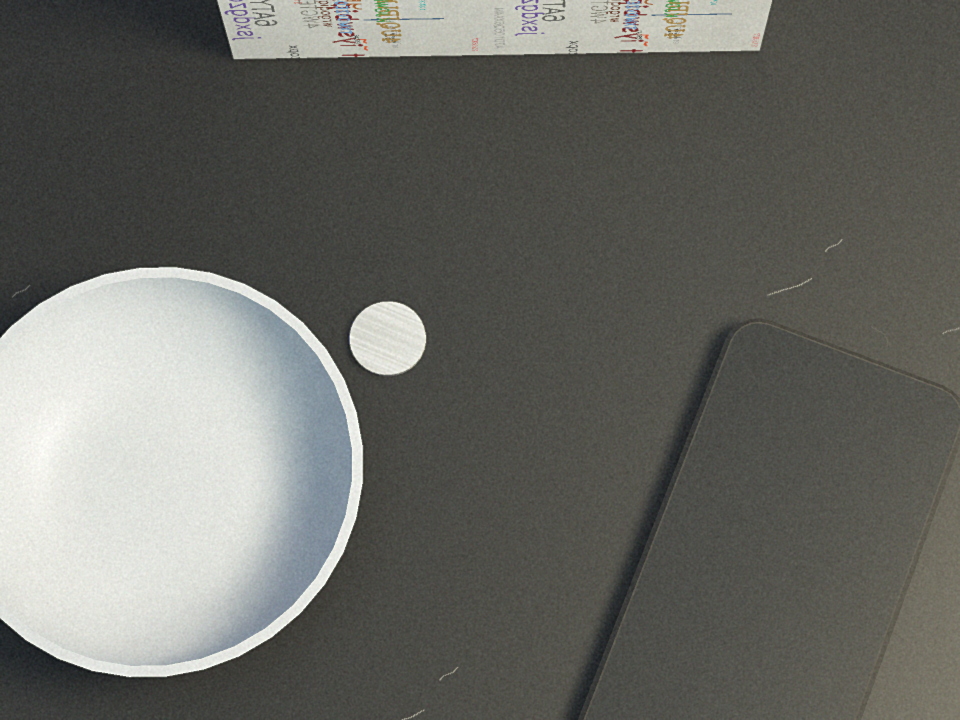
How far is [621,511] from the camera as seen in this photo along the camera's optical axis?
2.358 feet

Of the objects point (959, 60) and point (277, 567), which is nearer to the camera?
point (277, 567)

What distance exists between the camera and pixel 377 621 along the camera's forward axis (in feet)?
2.33

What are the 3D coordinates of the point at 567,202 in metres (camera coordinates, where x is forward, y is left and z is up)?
(0.744, -0.026, 0.047)

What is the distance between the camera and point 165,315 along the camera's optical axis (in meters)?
0.72

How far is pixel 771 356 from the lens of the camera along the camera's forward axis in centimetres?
72.2

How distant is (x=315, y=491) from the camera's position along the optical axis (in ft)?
2.33

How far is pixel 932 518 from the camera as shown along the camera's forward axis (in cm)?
71.0

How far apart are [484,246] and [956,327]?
0.466 feet

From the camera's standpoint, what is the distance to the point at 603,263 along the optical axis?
739 mm

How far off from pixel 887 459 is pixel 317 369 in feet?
0.55

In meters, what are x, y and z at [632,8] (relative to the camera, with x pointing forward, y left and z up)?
(0.724, -0.045, 0.103)

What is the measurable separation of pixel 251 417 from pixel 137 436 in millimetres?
34

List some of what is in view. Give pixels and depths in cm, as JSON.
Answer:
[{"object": "bowl", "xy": [168, 471], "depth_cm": 71.9}]

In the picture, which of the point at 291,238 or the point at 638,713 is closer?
the point at 638,713

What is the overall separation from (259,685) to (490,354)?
0.388 feet

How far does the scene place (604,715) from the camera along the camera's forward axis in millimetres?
695
